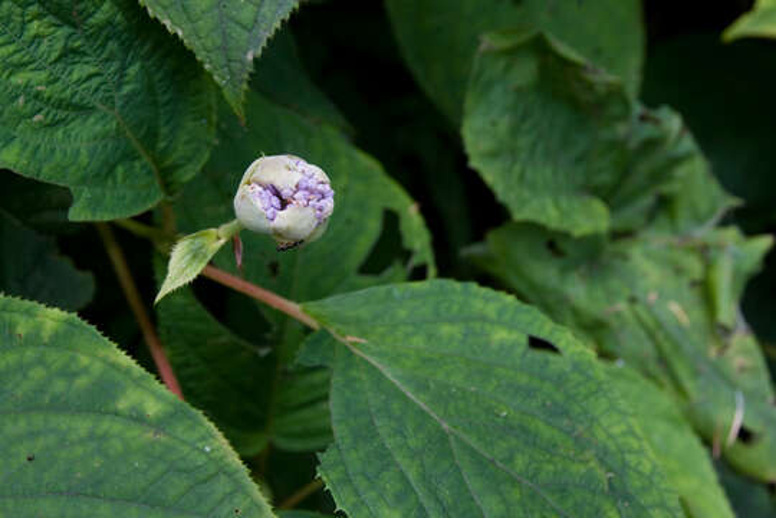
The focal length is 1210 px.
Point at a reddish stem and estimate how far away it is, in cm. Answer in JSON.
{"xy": [260, 295], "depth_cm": 24.7}
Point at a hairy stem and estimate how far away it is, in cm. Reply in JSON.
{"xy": [138, 308], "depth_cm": 26.1}
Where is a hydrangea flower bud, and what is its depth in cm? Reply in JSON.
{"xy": [285, 199], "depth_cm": 21.6}
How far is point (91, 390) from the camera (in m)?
0.208
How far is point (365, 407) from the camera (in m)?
0.233
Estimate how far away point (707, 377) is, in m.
0.341
